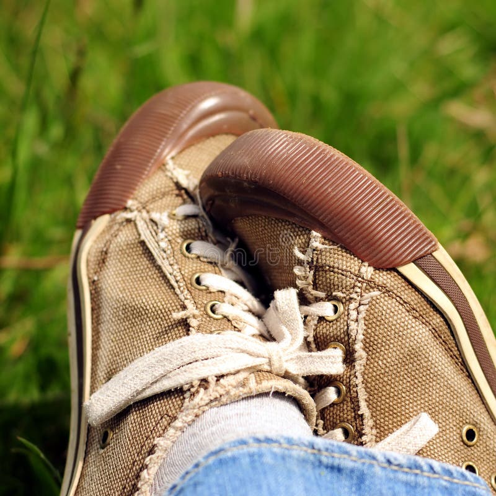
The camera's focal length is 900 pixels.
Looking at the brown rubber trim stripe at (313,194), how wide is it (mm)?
I'd say 33 millimetres.

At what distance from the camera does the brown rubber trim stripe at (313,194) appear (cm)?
The camera is 36.1 centimetres from the brown rubber trim stripe at (313,194).

